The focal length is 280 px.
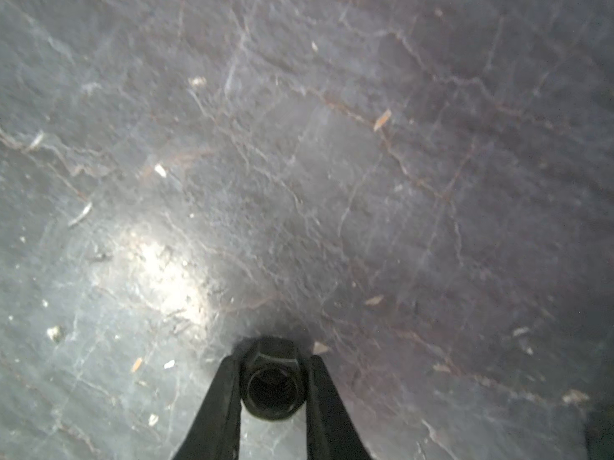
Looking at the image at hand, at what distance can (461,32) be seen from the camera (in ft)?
0.28

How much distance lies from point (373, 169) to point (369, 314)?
0.04m

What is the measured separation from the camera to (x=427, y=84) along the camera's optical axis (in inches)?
3.38

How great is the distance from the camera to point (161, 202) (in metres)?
0.09

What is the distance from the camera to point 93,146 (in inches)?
3.19

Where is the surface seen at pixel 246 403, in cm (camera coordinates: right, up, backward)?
(-1.9, -5.0, -8.7)

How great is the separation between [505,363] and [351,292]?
0.06 m

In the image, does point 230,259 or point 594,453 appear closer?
point 230,259

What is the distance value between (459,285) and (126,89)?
12.1 centimetres

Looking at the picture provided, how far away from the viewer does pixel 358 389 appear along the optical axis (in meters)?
0.10

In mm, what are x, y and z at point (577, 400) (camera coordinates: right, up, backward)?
(91, -54, -110)

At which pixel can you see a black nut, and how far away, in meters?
[272,389], 0.091 meters

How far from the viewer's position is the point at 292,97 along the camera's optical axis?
83 millimetres

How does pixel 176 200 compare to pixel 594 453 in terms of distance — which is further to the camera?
pixel 594 453

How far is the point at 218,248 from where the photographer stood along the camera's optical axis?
0.295ft

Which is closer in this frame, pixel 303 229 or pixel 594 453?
pixel 303 229

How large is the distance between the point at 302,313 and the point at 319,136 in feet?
0.18

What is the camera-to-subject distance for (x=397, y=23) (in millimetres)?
82
